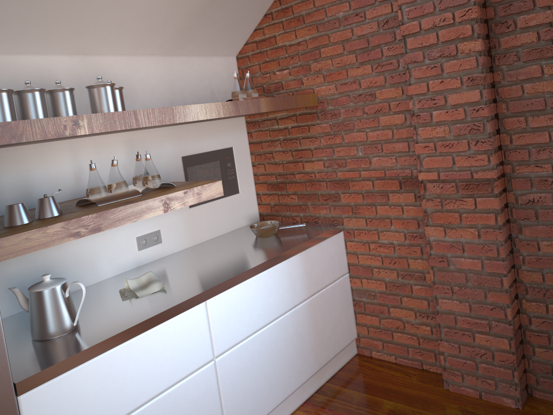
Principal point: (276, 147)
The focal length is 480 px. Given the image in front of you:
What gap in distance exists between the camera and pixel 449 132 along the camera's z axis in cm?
238

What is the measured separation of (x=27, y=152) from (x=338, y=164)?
1.74 m

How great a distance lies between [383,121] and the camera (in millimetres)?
2751

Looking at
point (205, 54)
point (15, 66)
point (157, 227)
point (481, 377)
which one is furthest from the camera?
point (205, 54)

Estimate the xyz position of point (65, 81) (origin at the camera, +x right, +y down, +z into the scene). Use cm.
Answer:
(-109, -34, 246)

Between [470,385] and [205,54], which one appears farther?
[205,54]

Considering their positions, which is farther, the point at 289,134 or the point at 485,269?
the point at 289,134

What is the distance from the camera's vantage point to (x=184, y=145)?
9.90 ft

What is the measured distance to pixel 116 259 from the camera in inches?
103

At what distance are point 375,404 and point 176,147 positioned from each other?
1.85 m

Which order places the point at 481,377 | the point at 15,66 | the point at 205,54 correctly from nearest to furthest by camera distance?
the point at 15,66
the point at 481,377
the point at 205,54

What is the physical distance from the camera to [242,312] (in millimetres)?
2316

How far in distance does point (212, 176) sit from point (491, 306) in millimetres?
1809

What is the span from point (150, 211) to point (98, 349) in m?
0.56

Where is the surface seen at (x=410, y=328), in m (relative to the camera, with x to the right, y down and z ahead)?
(0.80, 1.08, 2.83)

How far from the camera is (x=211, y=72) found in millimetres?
3231

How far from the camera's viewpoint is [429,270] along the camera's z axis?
271 centimetres

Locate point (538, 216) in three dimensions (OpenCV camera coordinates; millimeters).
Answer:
(1272, 336, 2310)

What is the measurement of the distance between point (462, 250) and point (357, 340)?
107 centimetres

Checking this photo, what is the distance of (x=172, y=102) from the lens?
297cm

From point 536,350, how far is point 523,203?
753 mm

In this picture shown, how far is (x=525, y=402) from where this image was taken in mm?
2393

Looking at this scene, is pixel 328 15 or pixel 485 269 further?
pixel 328 15
